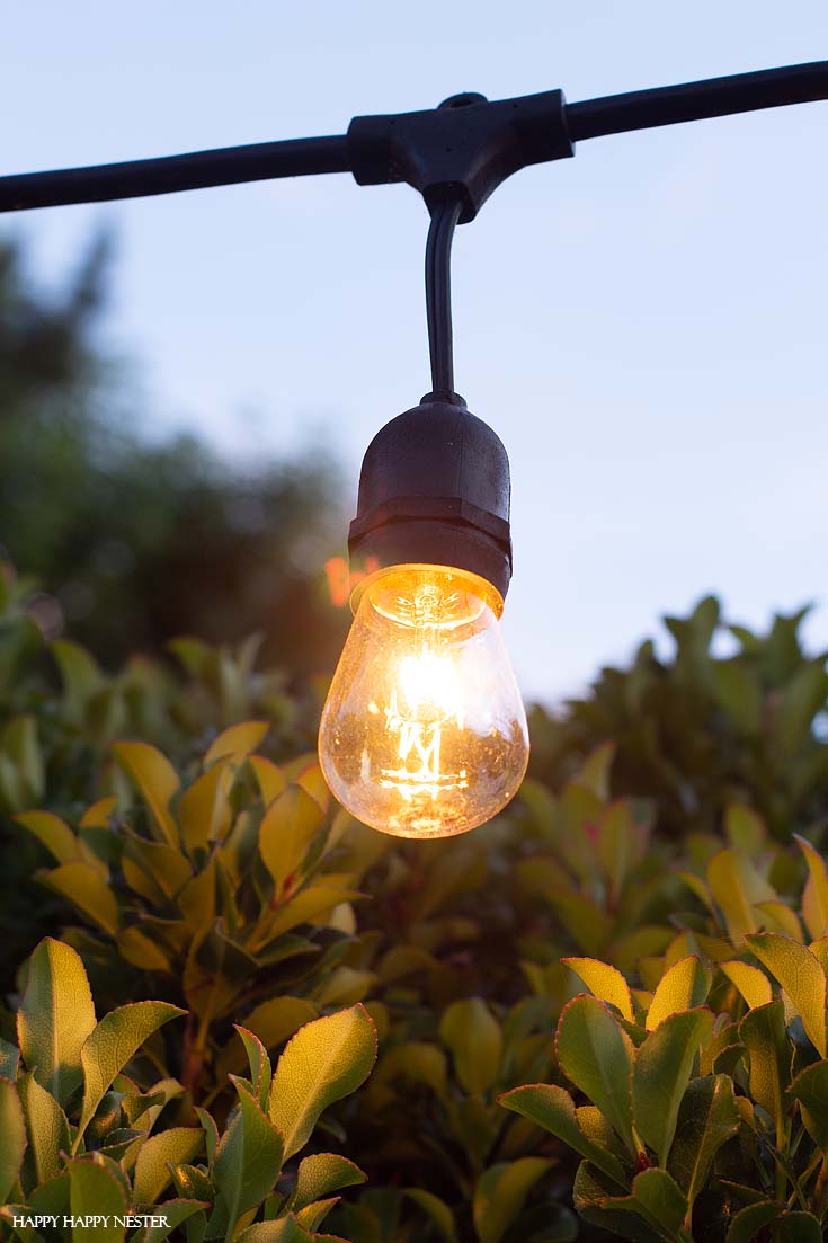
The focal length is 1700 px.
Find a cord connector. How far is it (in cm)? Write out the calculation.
Pixel: (459, 145)
Opposite edges: (349, 160), (566, 131)
Apparent size = sqrt((566 - 349)**2 + (160 - 131)**2) = 219 px
True size ~ 5.0 cm
Depth = focal length * true size / apparent size = 1700 * 5.0 / 219 = 38.8 cm
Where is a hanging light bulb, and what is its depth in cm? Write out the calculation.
Pixel: (429, 610)
Opposite edges: (419, 833), (448, 187)
Apparent size = sqrt((448 - 419)**2 + (833 - 187)**2) = 647 px
True size ~ 13.9 cm
Depth = focal length * true size / apparent size = 1700 * 13.9 / 647 = 36.5 cm
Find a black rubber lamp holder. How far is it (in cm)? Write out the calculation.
Pixel: (442, 437)
Opposite edges: (427, 561), (464, 95)
Apparent size = sqrt((464 - 427)**2 + (561 - 95)**2) = 467 px
True size ~ 9.9 cm
Depth = focal length * true size / apparent size = 1700 * 9.9 / 467 = 36.0 cm
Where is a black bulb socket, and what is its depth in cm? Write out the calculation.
Pixel: (435, 495)
Opposite edges: (433, 393), (438, 565)
Apparent size = sqrt((438 - 433)**2 + (565 - 393)**2) = 172 px
True size ~ 3.6 cm
Depth = focal length * true size / apparent size = 1700 * 3.6 / 172 = 35.6 cm
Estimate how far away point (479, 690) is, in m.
0.372
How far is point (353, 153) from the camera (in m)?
0.397
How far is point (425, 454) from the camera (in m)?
0.352
